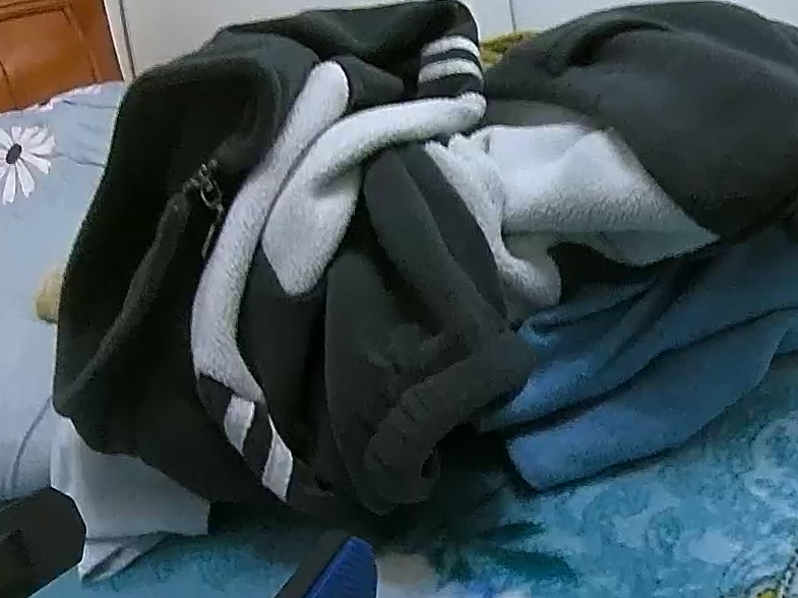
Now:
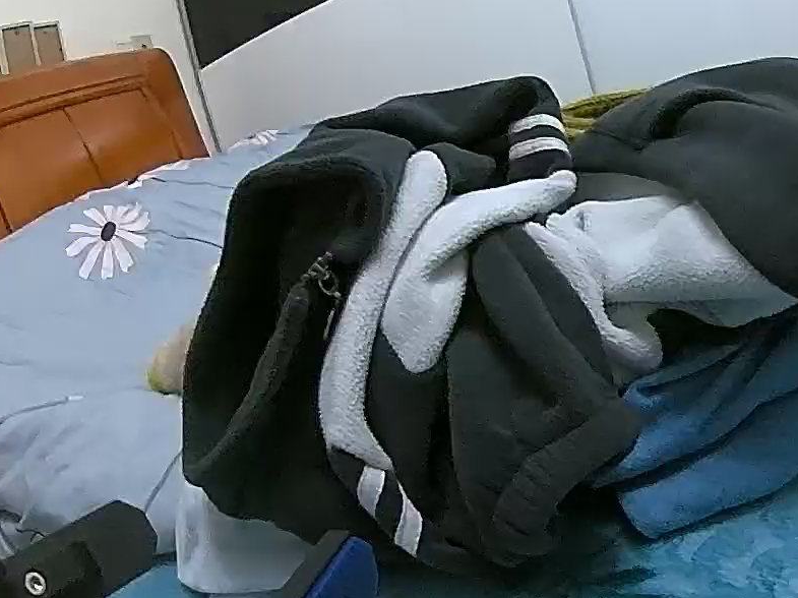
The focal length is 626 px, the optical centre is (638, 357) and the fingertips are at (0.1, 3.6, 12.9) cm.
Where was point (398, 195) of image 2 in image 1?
[294, 104]
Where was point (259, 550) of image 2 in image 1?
[131, 491]
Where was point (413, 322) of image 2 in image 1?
[294, 239]
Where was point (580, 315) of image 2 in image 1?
[476, 241]
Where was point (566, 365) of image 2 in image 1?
[454, 291]
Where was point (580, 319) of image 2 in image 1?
[475, 245]
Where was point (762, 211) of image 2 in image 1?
[681, 137]
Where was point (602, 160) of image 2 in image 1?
[515, 83]
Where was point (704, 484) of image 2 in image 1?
[599, 434]
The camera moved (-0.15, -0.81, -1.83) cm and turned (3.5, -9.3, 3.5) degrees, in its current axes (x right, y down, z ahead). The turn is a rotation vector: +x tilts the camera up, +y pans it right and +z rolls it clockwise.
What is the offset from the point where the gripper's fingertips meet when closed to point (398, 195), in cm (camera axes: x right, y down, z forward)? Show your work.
In image 1: (294, 104)
Lens distortion: too large to triangulate
Estimated depth ≈ 21.4 cm
Right of the camera ≈ -8.9 cm
Down from the camera ≈ -6.0 cm
From the fingertips = (right, down, depth) − fingertips = (-8.9, -6.0, 21.4) − (0.1, 3.6, 12.9) = (-9.0, -9.6, 8.5) cm
Between the fingers? no
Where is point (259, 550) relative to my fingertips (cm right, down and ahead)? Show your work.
In image 1: (131, 491)
Lens distortion: too large to triangulate
Estimated depth ≈ 23.3 cm
Right of the camera ≈ -17.0 cm
Down from the camera ≈ 8.6 cm
From the fingertips = (right, down, depth) − fingertips = (-17.0, 8.6, 23.3) − (0.1, 3.6, 12.9) = (-17.1, 5.0, 10.4) cm
Between the fingers? no
